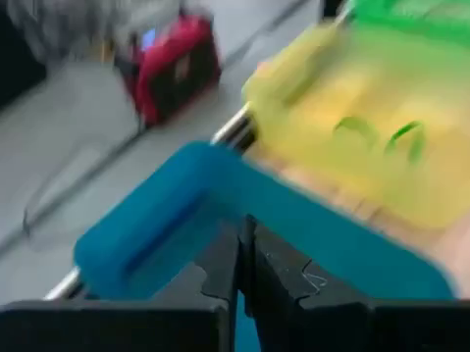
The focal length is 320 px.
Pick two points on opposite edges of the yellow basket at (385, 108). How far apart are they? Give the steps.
True size ≈ 13.8 cm
Opposite edges: (346, 188), (421, 38)
Size in the image = √((421 - 346)² + (188 - 38)²) = 168 px
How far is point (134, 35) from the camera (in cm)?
146.4
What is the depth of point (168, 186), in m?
0.240
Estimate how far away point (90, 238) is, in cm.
20.7
